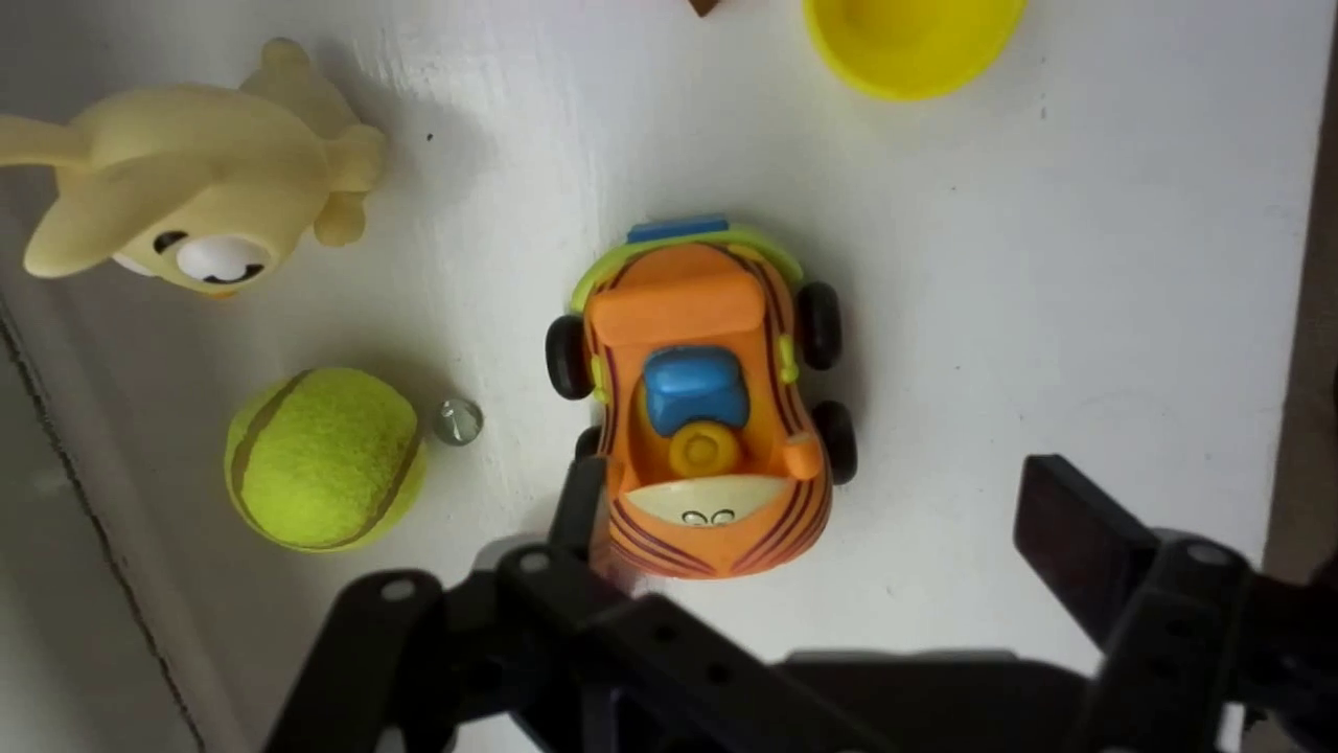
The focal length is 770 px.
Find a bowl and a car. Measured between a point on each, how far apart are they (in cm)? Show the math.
Bowl: pixel (907, 48), depth ≈ 21.7 cm
Car: pixel (685, 336), depth ≈ 21.4 cm
Gap across the image ≈ 10.3 cm
Depth gap = 21.7 - 21.4 = 0.3 cm
Straight-line distance = √(gap across the image² + depth gap²) = √(10.3² + 0.3²) = 10.3 cm
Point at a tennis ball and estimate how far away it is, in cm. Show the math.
Location: (322, 458)
Opposite edges: (310, 370), (336, 549)
Span in the image = √((336 - 310)² + (549 - 370)²) = 181 px
Real span ≈ 5.9 cm
Depth = focal length × real span / span in the image = 770 × 5.9 / 181 = 25.1 cm
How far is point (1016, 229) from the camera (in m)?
0.252
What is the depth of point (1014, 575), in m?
0.297
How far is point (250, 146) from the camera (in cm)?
18.8
